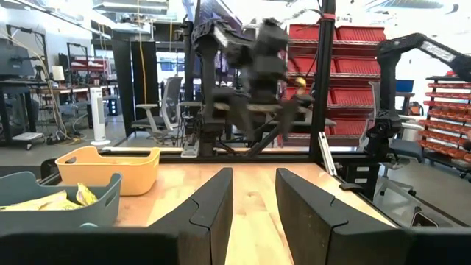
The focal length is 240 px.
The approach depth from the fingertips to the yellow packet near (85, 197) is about 250 millimeters.
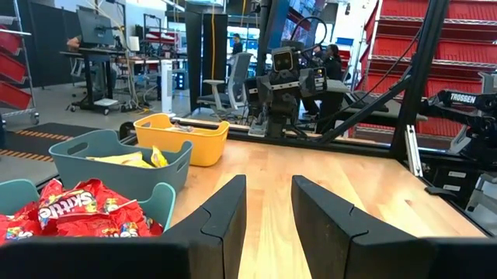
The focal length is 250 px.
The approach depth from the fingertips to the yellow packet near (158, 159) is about 295 millimeters.
